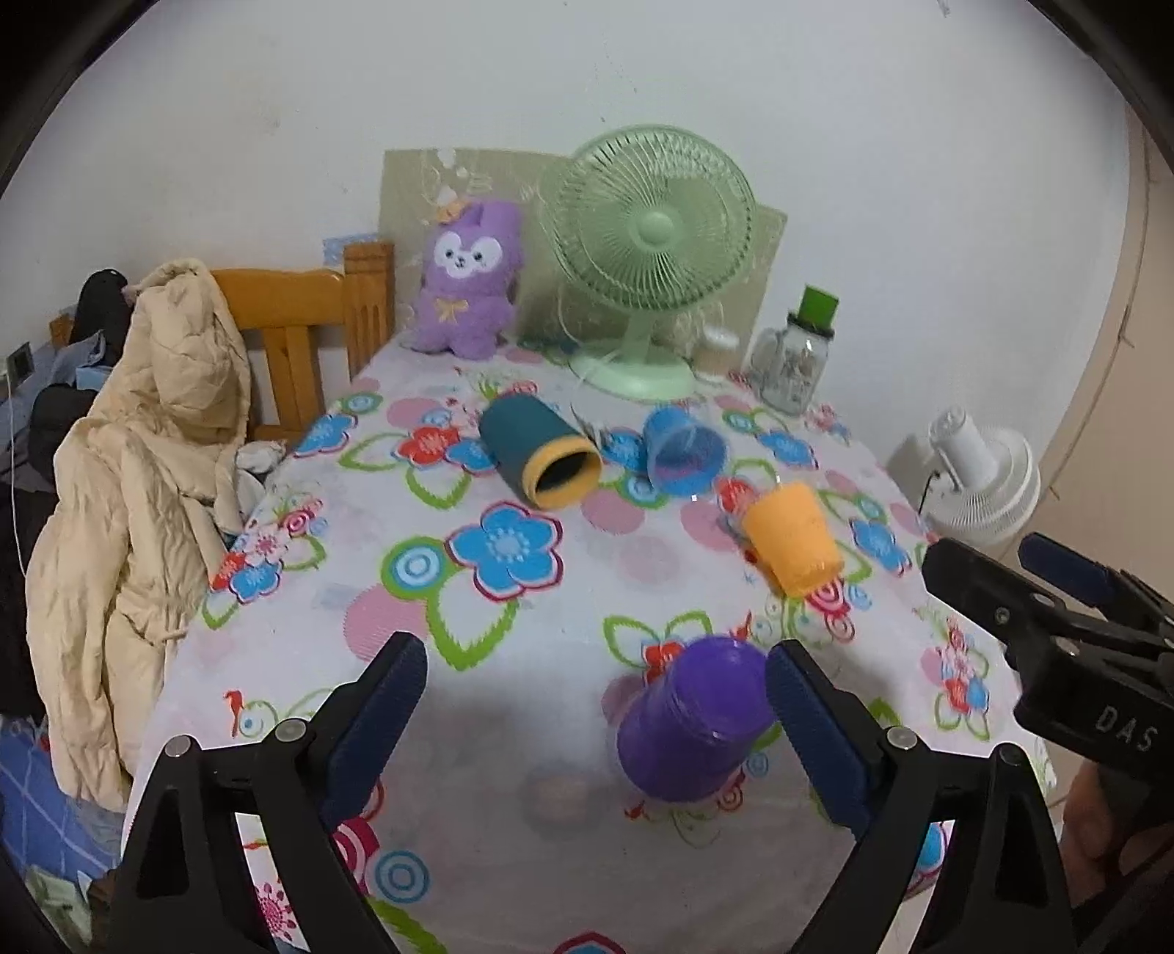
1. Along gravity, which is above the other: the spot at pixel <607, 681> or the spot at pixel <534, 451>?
The spot at pixel <534, 451> is higher.
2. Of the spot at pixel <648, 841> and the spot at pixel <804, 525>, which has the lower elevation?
It's the spot at pixel <648, 841>.
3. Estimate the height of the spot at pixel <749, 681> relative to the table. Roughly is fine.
It's 8cm up.
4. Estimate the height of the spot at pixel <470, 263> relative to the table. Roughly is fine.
It's 13cm up.
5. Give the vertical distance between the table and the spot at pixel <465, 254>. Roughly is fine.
Its height is 14cm.
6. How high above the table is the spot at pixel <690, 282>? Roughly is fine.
Its height is 16cm.
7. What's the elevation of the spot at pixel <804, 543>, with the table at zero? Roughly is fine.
It's 5cm up.
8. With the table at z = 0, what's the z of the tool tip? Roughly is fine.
The drop is 13cm.
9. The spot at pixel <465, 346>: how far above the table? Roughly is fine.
It's 2cm up.
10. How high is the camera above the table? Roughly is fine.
It's 24cm up.
